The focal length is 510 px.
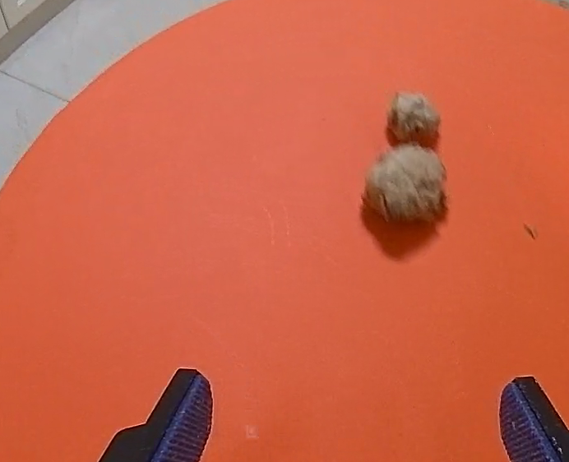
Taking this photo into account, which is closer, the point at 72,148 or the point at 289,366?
the point at 289,366

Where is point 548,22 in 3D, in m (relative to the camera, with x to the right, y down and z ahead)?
(0.223, -0.185, 0.382)

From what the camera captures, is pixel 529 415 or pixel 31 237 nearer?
pixel 529 415

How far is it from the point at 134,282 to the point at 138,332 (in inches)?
1.03

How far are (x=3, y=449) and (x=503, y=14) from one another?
1.501ft

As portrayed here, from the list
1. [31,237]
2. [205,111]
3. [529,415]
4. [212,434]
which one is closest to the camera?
[529,415]

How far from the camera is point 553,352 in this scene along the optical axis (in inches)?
9.18

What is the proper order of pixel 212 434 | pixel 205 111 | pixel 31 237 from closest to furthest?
pixel 212 434, pixel 31 237, pixel 205 111

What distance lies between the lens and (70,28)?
1449 mm

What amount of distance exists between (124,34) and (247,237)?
1392 millimetres

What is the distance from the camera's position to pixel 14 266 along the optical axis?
0.813 feet

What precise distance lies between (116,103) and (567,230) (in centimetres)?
28.6

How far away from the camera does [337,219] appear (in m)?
0.268

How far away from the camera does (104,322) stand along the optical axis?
0.234m

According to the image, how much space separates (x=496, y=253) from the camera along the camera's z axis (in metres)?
0.262

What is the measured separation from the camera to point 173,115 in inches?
11.92

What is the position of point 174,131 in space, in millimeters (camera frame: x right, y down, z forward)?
(-65, -58, 296)

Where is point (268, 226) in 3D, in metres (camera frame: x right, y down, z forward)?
(-0.008, -0.002, 0.264)

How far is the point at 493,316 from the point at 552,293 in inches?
1.58

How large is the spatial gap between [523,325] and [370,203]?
103 mm

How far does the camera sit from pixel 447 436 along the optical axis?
21.1cm

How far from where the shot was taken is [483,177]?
0.287 metres

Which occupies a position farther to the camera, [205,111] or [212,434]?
[205,111]
